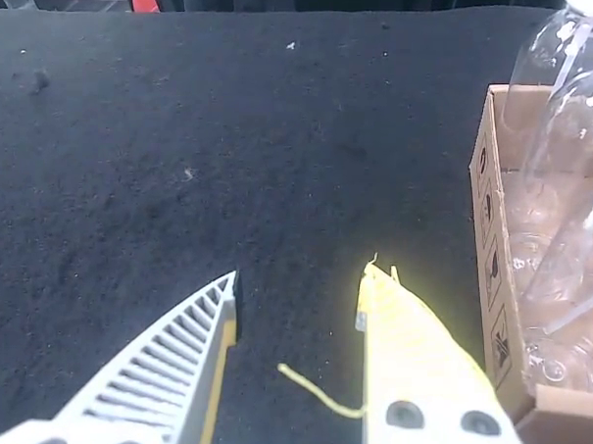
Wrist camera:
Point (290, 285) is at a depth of 22.1 cm.
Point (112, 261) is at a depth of 24.4 cm.
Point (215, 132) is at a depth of 30.9 cm.
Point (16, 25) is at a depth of 47.6 cm.
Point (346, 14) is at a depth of 39.5 cm.
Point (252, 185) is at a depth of 27.0 cm.
